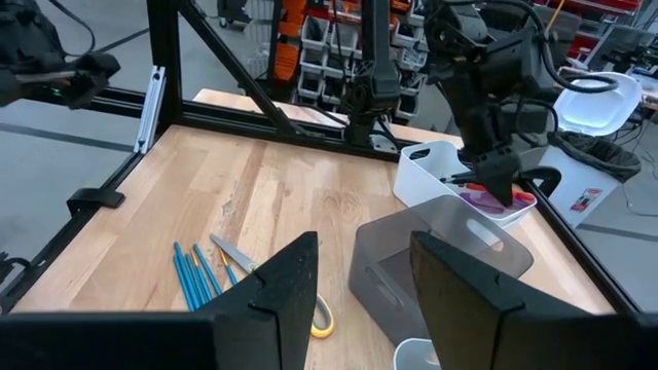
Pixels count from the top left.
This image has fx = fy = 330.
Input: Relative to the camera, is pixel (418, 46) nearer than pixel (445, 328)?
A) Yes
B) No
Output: B
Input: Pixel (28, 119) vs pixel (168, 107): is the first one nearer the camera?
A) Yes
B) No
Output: B
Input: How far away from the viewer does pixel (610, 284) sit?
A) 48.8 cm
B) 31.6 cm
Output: A
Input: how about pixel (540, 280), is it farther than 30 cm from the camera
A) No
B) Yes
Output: B
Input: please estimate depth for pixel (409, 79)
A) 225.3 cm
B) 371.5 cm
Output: A
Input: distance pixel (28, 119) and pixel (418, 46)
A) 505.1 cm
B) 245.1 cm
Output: B
